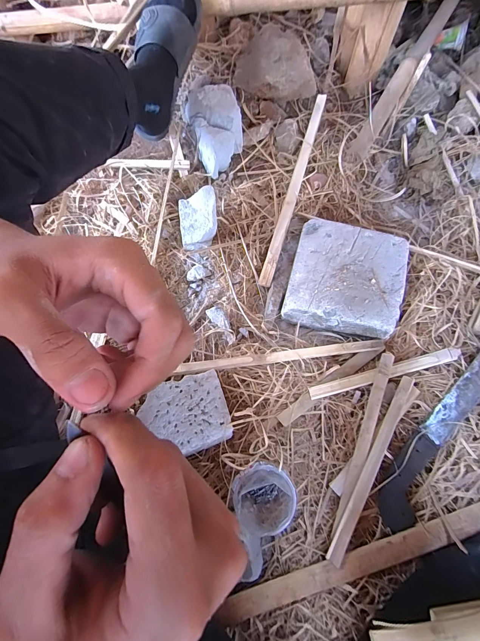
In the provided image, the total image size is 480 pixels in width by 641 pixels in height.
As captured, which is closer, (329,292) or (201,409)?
(201,409)

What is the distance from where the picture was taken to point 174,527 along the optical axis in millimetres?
100

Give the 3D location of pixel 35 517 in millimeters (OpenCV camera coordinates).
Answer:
(-70, 67, 101)

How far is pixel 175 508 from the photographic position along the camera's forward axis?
10.3 cm

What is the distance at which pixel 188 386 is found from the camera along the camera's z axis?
0.485m

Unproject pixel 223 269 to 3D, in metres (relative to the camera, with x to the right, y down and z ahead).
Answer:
(-0.036, -0.108, 0.623)

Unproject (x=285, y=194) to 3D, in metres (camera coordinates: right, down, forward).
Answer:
(0.105, -0.287, 0.673)

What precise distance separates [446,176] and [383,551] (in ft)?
2.612

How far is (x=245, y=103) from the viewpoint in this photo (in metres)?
0.744

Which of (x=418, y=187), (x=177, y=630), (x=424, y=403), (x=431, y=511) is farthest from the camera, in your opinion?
(x=418, y=187)

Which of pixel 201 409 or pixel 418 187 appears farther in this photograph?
pixel 418 187

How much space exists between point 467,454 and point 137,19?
100.5cm

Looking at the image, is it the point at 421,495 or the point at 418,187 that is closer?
the point at 421,495

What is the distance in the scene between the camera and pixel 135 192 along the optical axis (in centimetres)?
63.7

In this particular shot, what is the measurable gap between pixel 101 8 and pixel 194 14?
0.774 feet

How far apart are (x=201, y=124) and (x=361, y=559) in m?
0.850

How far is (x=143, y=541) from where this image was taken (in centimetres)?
9.8

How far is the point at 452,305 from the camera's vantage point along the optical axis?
0.572 m

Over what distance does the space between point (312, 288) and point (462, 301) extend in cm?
30.4

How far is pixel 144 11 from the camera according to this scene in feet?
1.904

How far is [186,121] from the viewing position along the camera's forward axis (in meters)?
0.754

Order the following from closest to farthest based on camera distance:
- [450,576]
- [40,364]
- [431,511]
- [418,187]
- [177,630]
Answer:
[177,630] → [40,364] → [450,576] → [431,511] → [418,187]

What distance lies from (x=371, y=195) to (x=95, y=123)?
59.5 centimetres
